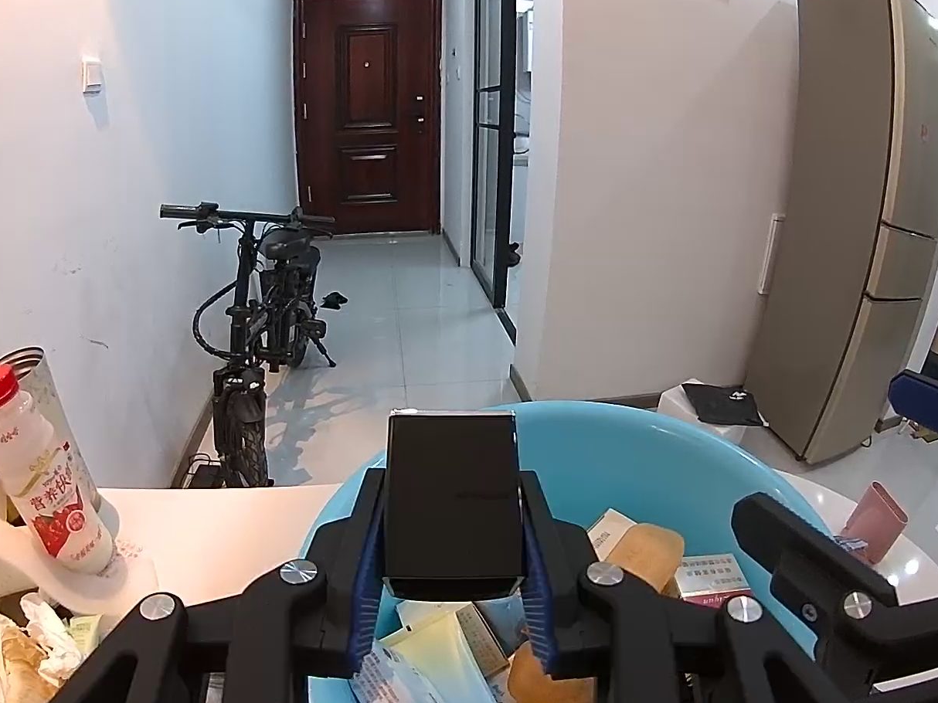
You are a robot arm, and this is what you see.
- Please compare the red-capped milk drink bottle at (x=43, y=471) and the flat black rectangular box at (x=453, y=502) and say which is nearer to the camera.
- The flat black rectangular box.
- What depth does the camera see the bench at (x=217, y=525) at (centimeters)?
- About 37.1 cm.
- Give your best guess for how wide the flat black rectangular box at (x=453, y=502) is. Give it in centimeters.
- About 3.0 cm.
